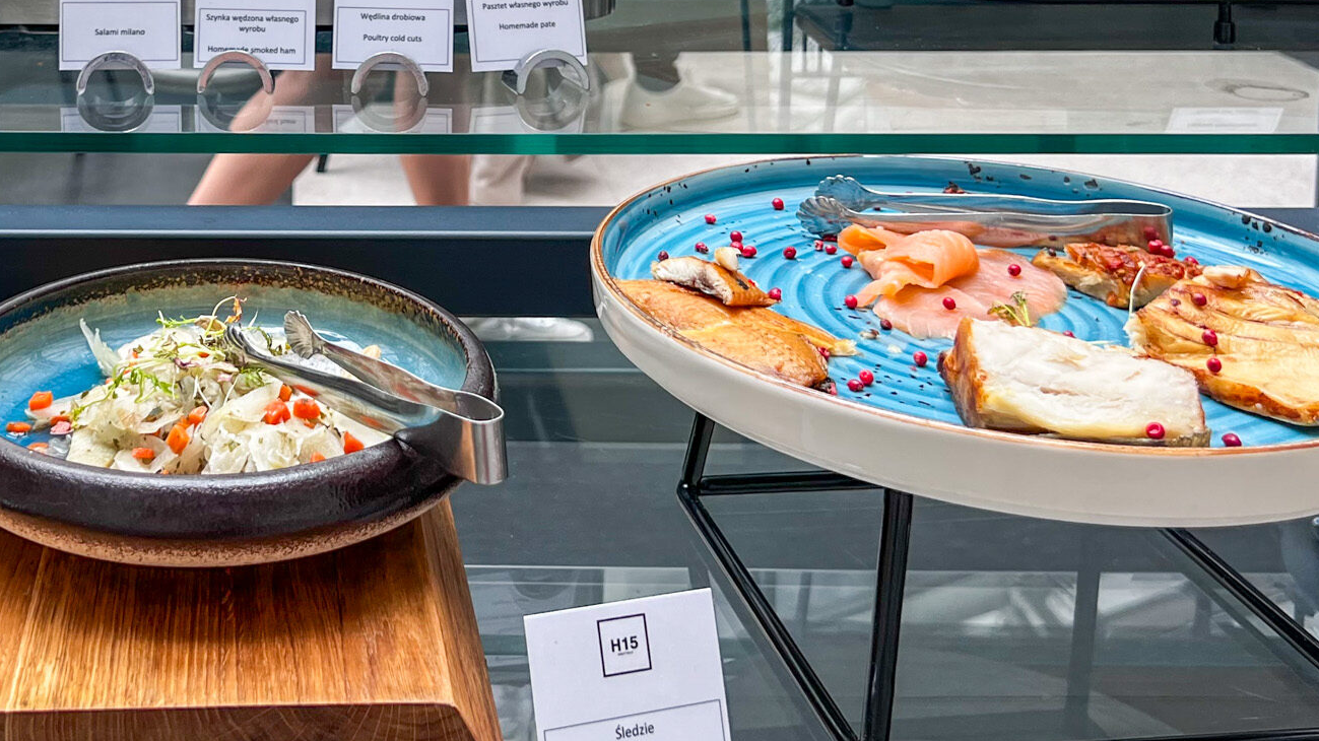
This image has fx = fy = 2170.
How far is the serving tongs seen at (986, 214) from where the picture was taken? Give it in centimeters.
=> The camera is 112.4 centimeters from the serving tongs seen at (986, 214).
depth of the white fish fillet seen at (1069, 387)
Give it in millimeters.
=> The white fish fillet seen at (1069, 387) sits about 896 millimeters away.
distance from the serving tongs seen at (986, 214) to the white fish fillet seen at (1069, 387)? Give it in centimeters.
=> 24.4 centimeters or so.
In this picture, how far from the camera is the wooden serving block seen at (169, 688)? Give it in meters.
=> Its depth is about 0.875 meters.
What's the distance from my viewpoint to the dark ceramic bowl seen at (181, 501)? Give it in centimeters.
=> Its depth is about 87.7 centimeters.
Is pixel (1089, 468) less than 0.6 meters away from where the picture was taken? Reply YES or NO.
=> NO
